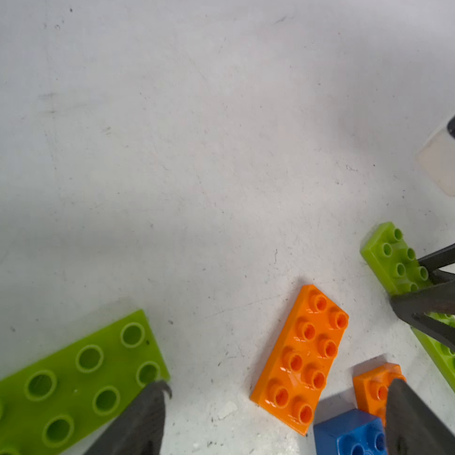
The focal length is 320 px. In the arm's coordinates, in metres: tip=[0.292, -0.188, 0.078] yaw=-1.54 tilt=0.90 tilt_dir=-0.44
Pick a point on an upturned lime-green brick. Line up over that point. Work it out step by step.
Upturned lime-green brick: pixel (61, 398)
Spot straight below the gripper: (192, 365)
Error right in the picture ~ -0.051 m
Error up in the picture ~ -0.006 m
Picture right, in the arm's axes = (cos(yaw), sin(yaw)) = (cos(-1.54), sin(-1.54)) = (0.031, -1.000)
Picture up, in the arm's axes = (-sin(yaw), cos(yaw)) = (1.000, 0.031)
Move = error right * picture right + error up * picture up = -0.051 * (0.031, -1.000) + (-0.006) * (1.000, 0.031) = (-0.008, 0.051) m
Target = tip + move = (0.292, -0.188) + (-0.008, 0.051) = (0.284, -0.137) m
Length of the move = sqrt((-0.008)**2 + 0.051**2) = 0.052 m
Already lined up (within 0.02 m)? 0.052 >= 0.02, so no
